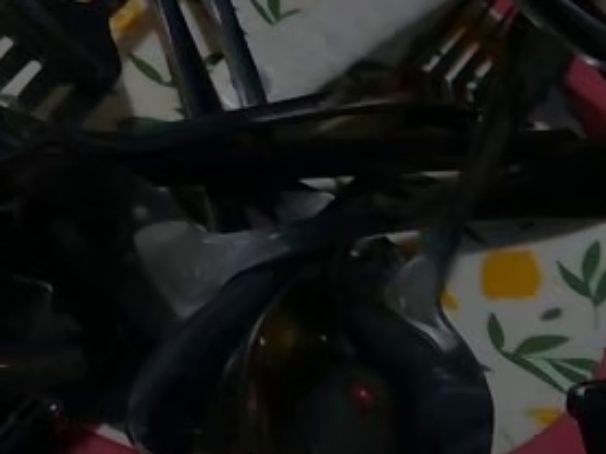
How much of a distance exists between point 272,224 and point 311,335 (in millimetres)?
30

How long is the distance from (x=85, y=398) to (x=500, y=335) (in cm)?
9.3

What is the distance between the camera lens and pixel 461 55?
0.25 m

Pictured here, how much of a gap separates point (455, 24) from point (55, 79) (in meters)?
0.13

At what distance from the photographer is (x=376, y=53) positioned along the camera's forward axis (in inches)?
8.51

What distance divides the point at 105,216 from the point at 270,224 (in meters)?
0.04

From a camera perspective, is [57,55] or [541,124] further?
[541,124]

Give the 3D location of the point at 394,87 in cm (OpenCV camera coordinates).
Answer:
(2.2, -3.3, 22.1)

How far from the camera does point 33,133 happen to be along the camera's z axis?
135 mm

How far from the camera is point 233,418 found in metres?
0.13

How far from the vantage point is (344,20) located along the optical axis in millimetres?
211

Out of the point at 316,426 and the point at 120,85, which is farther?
the point at 120,85

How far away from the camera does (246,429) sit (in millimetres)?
122

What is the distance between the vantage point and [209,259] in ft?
0.46

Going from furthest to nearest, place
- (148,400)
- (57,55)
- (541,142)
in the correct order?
(541,142) > (57,55) > (148,400)

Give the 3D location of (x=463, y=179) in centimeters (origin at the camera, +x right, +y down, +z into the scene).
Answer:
(3.2, -0.9, 18.3)

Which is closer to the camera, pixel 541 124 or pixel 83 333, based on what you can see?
pixel 83 333

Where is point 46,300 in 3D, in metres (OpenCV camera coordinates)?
(-0.037, 0.011, 0.127)

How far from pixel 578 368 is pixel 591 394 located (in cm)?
8.1

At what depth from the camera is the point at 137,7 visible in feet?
0.64

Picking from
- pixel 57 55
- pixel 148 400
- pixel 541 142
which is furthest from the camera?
pixel 541 142

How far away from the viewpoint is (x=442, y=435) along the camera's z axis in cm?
13.5

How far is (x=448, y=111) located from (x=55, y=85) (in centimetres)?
8.3
